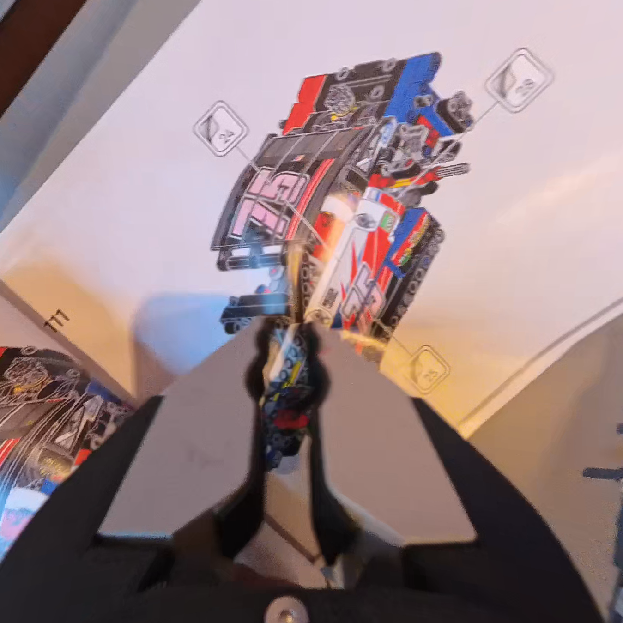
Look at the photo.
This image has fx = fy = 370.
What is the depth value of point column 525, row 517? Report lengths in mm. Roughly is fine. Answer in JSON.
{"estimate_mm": 65}
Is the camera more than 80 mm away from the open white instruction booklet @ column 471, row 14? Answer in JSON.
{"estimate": true}
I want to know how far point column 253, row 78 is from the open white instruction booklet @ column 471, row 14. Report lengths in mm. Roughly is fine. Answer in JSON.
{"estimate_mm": 83}
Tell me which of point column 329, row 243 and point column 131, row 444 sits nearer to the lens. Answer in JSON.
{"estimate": "point column 131, row 444"}
